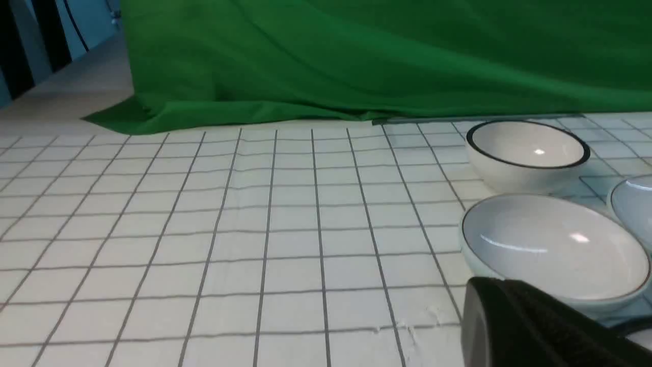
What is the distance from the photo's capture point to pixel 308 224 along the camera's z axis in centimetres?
45.0

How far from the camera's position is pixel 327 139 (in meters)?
0.61

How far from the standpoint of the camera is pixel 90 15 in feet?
3.18

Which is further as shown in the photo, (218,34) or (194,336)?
(218,34)

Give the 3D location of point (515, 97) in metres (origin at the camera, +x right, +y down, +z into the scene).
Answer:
(0.264, -0.129, 0.652)

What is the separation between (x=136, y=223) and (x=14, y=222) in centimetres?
10.2

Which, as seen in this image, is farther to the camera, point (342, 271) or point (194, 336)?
point (342, 271)

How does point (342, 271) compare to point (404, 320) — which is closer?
point (404, 320)

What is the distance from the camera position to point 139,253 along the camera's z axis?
42.3 cm

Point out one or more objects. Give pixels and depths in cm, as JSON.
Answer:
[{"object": "bowl", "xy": [555, 244], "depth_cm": 39.8}]

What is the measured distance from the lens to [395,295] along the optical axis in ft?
1.19

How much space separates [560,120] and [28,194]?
2.177ft

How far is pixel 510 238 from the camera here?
0.41 meters

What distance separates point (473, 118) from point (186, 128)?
40.7cm

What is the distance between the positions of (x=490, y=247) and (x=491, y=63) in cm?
33.7

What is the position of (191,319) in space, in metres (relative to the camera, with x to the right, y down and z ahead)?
(-0.106, 0.101, 0.358)

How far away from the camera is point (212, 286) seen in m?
0.38

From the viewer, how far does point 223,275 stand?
1.296 ft
